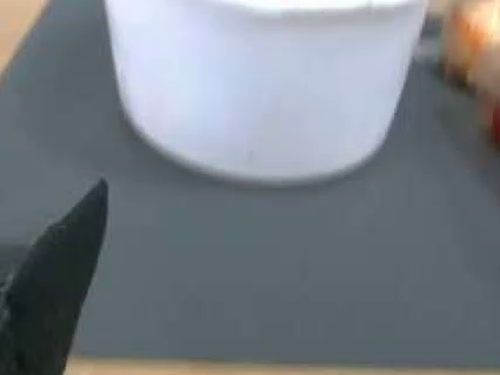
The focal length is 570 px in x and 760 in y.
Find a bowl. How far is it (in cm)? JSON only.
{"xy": [265, 24], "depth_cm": 29.4}
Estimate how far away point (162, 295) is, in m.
0.282
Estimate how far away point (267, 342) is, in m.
0.270
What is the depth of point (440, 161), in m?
0.399
